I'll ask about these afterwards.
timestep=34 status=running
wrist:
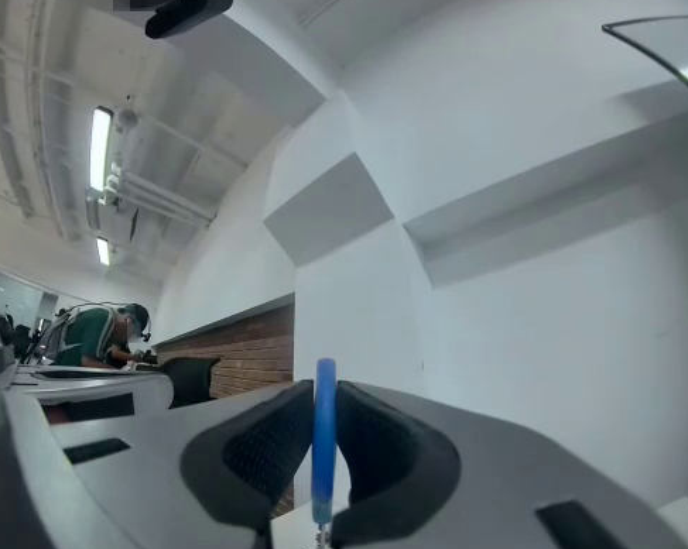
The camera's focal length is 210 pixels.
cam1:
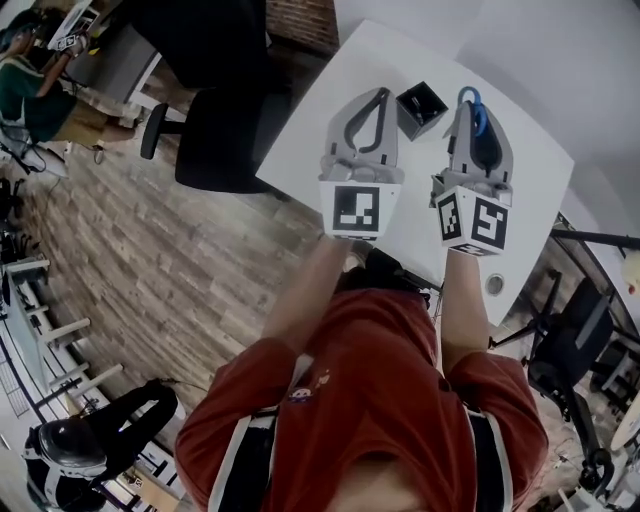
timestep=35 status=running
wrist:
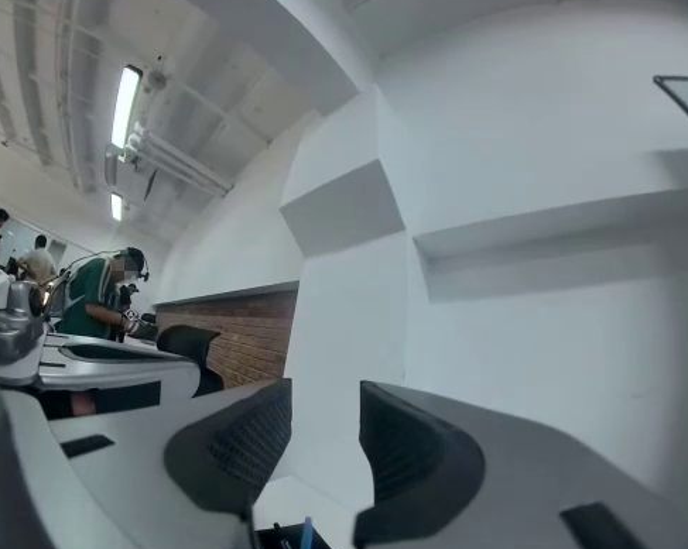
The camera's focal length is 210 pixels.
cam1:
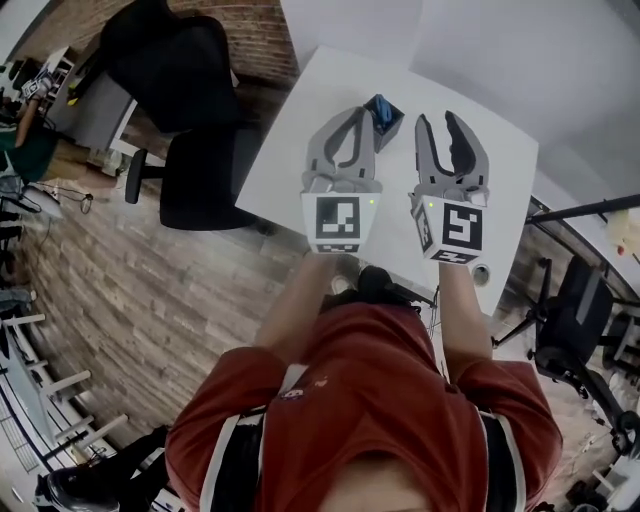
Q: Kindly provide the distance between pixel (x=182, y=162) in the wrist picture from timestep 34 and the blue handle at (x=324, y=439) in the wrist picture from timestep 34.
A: about 2971 millimetres
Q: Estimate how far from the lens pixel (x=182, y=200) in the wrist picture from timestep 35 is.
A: about 3012 millimetres
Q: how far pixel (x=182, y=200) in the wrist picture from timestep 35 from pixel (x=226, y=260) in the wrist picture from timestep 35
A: about 2708 millimetres
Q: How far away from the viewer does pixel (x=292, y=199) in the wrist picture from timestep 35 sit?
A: about 684 millimetres
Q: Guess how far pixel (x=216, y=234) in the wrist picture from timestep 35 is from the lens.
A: about 1931 millimetres
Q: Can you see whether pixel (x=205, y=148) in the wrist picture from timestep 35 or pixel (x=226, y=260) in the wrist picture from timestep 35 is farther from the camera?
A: pixel (x=205, y=148) in the wrist picture from timestep 35
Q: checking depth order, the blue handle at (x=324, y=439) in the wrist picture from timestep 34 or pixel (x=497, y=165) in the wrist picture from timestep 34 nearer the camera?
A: the blue handle at (x=324, y=439) in the wrist picture from timestep 34
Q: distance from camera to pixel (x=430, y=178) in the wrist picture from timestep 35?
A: about 598 millimetres
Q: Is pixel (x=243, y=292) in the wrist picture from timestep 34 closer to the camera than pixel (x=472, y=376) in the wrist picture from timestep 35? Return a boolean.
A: false
